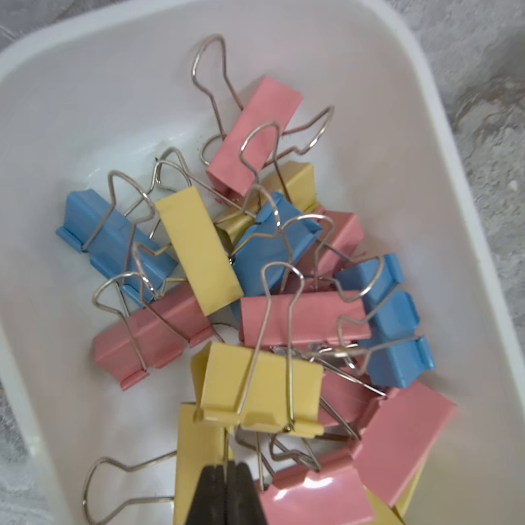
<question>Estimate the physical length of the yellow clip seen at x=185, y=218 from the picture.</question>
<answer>around 1.9 inches</answer>
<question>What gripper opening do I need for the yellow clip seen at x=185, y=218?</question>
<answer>around 0.7 inches</answer>
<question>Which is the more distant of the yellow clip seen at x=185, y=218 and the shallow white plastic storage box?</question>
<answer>the yellow clip</answer>
